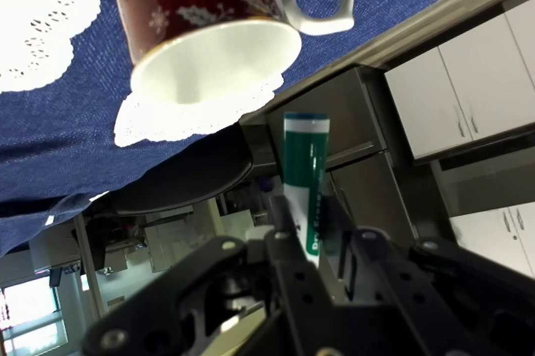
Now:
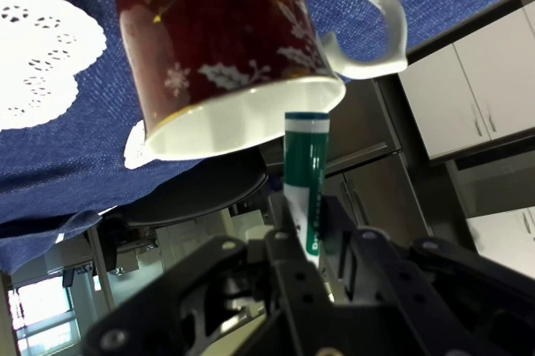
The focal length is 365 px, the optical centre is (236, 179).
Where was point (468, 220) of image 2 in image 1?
[451, 219]
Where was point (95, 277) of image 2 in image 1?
[83, 277]
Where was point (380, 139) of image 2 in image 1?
[367, 139]
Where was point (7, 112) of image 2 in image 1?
[7, 73]
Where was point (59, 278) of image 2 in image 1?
[46, 278]
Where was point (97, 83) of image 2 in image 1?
[91, 49]
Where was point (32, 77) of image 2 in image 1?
[33, 38]
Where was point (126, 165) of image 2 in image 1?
[116, 142]
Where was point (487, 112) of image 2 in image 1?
[470, 114]
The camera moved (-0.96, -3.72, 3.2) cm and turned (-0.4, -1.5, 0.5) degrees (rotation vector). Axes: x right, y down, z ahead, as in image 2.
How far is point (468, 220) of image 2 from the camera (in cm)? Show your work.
In image 1: (451, 219)
Lens distortion: small
With the camera's turn undone = (451, 219) rotated by (0.4, 1.5, -0.5) degrees = (464, 215)
Shift in y = 215 - 220 = -5 px, too small to triangulate
Depth ≈ 317.0 cm
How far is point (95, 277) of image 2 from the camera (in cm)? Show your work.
In image 1: (83, 277)
Lens distortion: small
With the camera's turn undone = (83, 277) rotated by (0.4, 1.5, -0.5) degrees = (95, 275)
Shift in y = 275 - 277 = -2 px, too small to triangulate
Depth ≈ 586.0 cm
